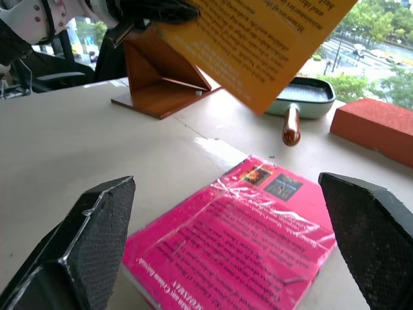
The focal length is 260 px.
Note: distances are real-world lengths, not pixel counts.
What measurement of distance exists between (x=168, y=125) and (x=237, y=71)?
0.257 m

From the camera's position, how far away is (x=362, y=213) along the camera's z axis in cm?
7.4

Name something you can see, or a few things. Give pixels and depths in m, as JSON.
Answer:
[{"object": "wooden bookshelf", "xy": [165, 81], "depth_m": 0.708}]

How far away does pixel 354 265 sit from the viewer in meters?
0.076

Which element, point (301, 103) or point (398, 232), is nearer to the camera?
point (398, 232)

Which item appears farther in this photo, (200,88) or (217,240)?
(200,88)

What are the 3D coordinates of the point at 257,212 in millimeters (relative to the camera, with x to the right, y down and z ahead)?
(60, 65, 286)

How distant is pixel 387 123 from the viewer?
0.422m

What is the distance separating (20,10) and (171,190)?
0.291 m

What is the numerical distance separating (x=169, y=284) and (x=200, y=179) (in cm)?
17.6

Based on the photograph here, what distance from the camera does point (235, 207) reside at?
0.294 meters

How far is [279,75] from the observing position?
260 millimetres

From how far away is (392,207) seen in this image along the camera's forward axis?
66 millimetres

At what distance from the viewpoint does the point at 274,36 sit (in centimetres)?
24.6

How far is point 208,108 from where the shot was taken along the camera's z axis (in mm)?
577

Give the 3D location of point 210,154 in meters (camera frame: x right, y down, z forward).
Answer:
(0.011, -0.001, 0.424)

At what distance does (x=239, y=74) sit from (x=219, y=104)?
31.9 cm

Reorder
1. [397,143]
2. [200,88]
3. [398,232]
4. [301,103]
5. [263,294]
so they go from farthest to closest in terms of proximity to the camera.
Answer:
[200,88]
[301,103]
[397,143]
[263,294]
[398,232]
